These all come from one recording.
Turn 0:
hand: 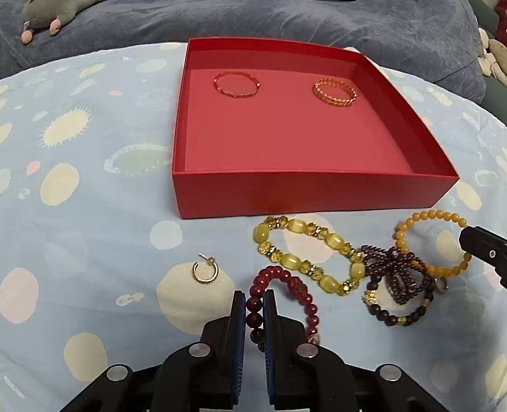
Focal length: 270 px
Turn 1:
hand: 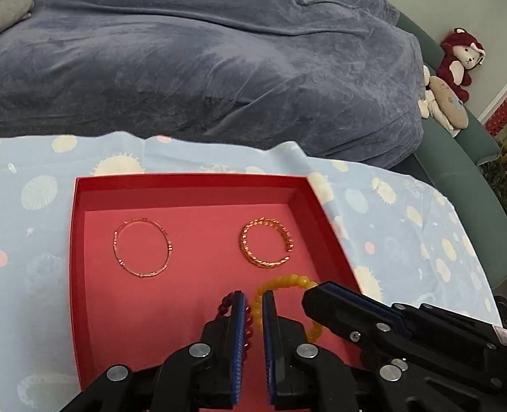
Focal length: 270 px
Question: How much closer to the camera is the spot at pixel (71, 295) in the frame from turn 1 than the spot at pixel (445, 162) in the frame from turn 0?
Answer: 6.7 centimeters

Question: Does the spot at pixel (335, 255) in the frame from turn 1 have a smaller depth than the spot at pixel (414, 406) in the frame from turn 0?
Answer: no

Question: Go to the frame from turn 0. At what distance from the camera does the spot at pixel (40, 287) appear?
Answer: 14.8 centimeters

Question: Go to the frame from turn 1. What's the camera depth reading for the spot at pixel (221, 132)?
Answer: 82.5 centimeters

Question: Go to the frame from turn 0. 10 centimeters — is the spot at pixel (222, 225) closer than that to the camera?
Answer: no

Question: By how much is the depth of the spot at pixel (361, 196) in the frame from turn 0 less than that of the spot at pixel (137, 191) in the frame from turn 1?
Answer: 3.8 centimeters

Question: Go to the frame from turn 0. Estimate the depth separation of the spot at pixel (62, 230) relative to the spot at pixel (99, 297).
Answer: 2.4 centimeters

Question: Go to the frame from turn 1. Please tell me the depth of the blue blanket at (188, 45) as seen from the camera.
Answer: 66.2 centimeters

